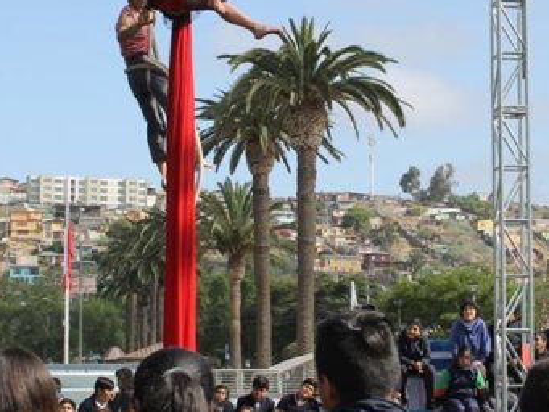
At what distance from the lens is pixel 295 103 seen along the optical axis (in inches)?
1572

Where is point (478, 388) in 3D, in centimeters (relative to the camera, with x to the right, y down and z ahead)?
(239, 214, 1860)

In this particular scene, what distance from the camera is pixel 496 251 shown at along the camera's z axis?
19534 millimetres

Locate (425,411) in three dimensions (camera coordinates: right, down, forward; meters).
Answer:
(1.73, 2.35, 18.20)

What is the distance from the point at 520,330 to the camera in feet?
64.6

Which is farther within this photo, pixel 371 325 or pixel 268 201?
pixel 268 201

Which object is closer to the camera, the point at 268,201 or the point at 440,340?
the point at 440,340

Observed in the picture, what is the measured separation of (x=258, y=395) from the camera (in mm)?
17744

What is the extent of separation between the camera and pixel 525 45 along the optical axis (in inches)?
784

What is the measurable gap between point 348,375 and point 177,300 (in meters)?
5.69

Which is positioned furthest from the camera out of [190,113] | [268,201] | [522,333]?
[268,201]

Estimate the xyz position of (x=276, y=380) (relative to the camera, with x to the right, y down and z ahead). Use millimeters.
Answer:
(40, 3908, 35894)

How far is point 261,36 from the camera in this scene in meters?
9.82

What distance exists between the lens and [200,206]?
54640 mm

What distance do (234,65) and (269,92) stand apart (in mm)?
1127

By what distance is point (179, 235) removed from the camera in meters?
10.0

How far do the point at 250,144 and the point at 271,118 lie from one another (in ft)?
4.82

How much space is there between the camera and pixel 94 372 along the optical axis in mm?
38854

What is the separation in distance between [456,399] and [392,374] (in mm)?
14062

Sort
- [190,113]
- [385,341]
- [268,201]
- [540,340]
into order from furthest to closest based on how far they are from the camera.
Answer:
1. [268,201]
2. [540,340]
3. [190,113]
4. [385,341]

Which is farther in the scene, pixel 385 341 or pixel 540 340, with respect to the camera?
pixel 540 340

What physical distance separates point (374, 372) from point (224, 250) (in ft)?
169

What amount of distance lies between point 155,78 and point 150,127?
338mm
